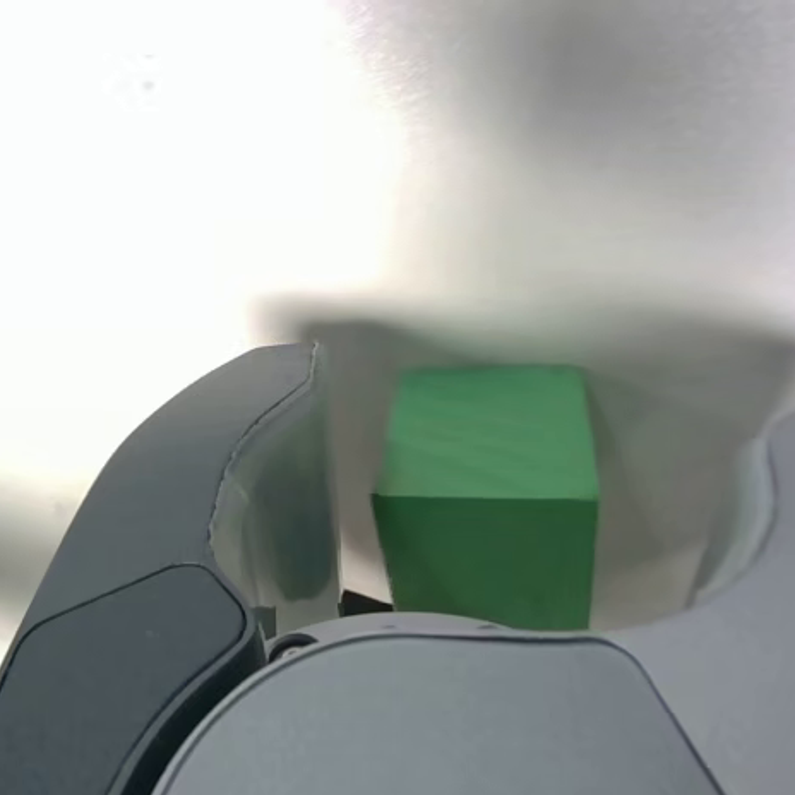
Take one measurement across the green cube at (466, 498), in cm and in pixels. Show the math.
Real size ≈ 3.8 cm
Opposite edges: (374, 498), (597, 498)
Size in pixels = 597 - 374 = 223 px
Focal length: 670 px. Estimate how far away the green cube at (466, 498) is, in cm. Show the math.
Depth = focal length × real size / size in pixels = 670 × 3.8 / 223 = 11.4 cm
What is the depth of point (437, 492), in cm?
11.8
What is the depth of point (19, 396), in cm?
18.5
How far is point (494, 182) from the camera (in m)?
0.121
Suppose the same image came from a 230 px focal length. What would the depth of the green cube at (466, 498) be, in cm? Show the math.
Depth = focal length × real size / size in pixels = 230 × 3.8 / 223 = 3.9 cm
